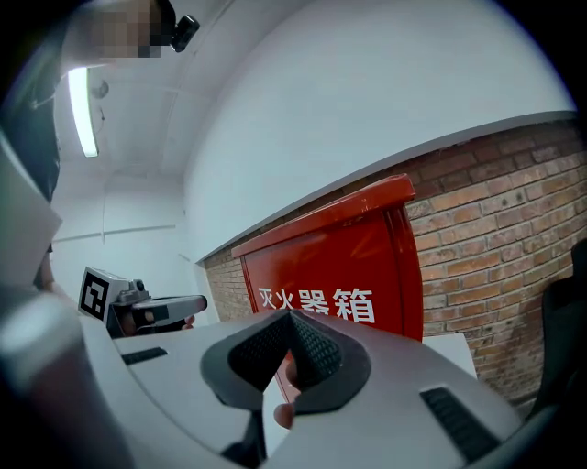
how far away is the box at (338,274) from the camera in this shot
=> 6.2 inches.
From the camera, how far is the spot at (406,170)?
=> 15.6 inches.
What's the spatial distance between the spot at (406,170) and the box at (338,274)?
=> 20.5 inches.
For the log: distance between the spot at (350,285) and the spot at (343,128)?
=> 20.4 inches.
